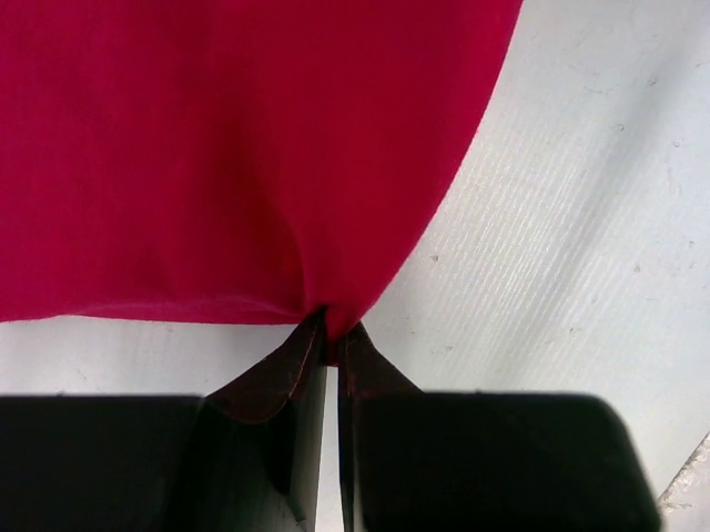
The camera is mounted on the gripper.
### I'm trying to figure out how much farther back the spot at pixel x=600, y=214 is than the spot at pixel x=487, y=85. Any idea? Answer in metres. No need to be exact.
0.04

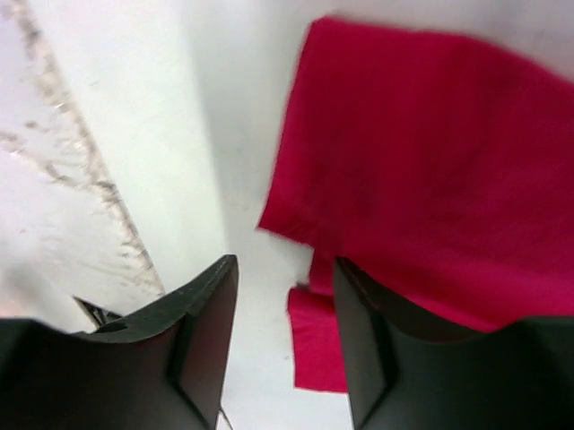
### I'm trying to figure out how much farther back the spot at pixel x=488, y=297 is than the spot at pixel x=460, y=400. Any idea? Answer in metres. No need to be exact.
0.09

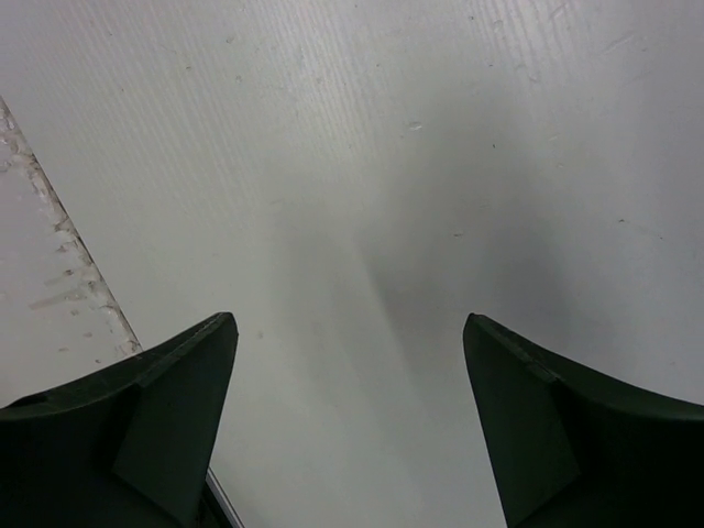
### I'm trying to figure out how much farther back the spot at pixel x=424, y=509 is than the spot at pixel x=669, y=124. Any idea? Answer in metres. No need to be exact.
0.11

